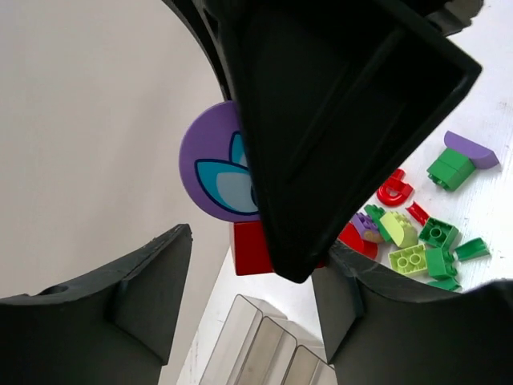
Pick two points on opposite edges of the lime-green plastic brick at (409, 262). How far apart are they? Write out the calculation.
Actual span ≈ 3.4 cm
Opposite edges: (406, 249), (413, 275)
Span in pixels = √((413 - 406)² + (275 - 249)²) = 27 px
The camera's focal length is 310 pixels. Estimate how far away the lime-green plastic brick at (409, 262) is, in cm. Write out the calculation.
Depth = focal length × actual span / span in pixels = 310 × 3.4 / 27 = 39.0 cm
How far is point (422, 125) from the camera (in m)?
0.083
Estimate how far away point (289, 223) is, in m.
0.096
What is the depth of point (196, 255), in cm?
65.3
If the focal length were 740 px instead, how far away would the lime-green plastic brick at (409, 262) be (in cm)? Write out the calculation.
Depth = focal length × actual span / span in pixels = 740 × 3.4 / 27 = 93.2 cm
